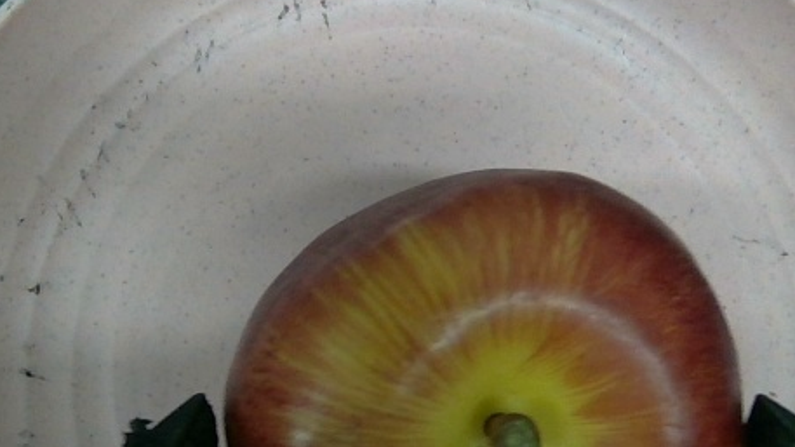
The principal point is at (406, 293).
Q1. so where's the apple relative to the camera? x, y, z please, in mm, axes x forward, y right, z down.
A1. (86, 10, 16)

